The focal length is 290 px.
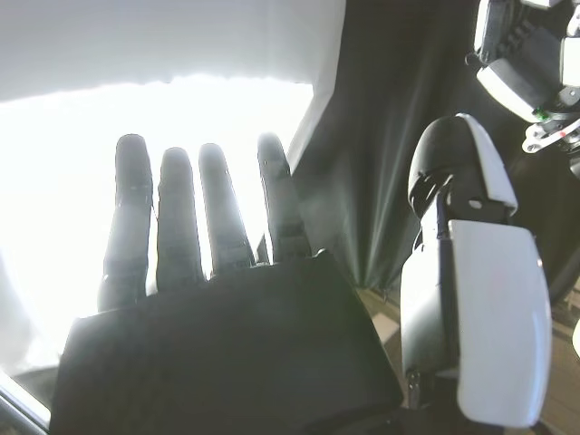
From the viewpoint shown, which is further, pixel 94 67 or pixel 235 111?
pixel 235 111

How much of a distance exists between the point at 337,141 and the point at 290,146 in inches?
7.25

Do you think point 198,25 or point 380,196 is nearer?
point 198,25

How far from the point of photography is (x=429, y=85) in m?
0.702

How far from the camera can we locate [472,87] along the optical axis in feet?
2.306

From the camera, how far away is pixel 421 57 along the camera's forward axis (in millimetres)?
665

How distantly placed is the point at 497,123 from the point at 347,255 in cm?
56.4

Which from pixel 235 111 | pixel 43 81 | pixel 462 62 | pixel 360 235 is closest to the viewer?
pixel 43 81

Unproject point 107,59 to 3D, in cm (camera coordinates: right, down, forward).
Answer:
(-21.2, -20.0, 31.7)

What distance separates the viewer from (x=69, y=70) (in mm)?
297

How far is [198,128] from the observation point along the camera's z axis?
0.463 meters

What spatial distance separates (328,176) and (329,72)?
30.2 centimetres

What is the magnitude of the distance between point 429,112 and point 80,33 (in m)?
0.748

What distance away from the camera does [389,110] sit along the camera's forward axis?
73.8cm

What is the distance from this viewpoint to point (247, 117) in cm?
51.7

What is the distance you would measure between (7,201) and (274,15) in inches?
17.51

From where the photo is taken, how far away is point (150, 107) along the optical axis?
386 mm

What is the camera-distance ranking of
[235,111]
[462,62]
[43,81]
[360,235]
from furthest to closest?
[360,235] > [462,62] > [235,111] > [43,81]

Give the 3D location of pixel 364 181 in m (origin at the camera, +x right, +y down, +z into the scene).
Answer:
(0.211, -0.151, 0.843)

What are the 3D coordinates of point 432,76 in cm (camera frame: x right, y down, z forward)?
(34.4, -38.5, 68.9)

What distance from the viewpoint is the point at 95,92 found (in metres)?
0.329

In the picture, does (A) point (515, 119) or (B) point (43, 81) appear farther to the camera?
(A) point (515, 119)

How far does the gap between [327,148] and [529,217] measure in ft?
2.089
